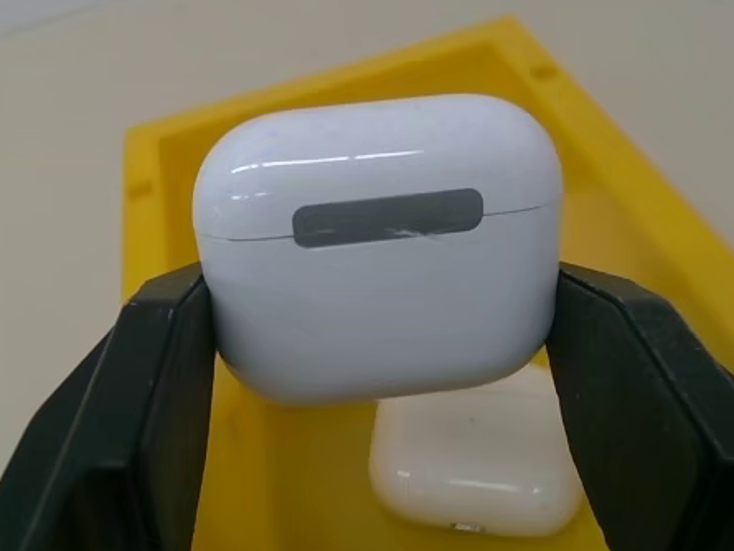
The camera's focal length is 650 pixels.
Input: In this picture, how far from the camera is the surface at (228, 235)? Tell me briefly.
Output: The estimated depth of the surface at (228, 235) from the camera is 0.082 m.
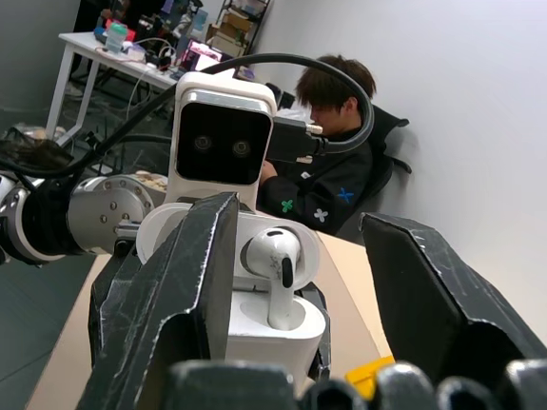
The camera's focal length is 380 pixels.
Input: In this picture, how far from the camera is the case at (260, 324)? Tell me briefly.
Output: The estimated depth of the case at (260, 324) from the camera is 0.110 m.
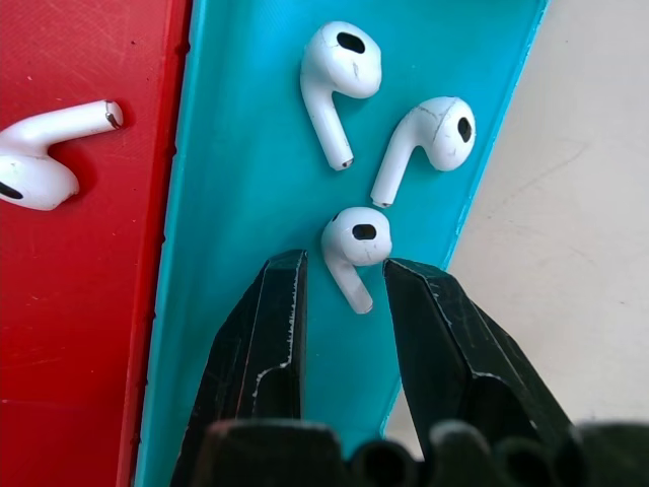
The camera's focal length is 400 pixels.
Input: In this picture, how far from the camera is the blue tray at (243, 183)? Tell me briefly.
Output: The estimated depth of the blue tray at (243, 183) from the camera is 0.101 m.
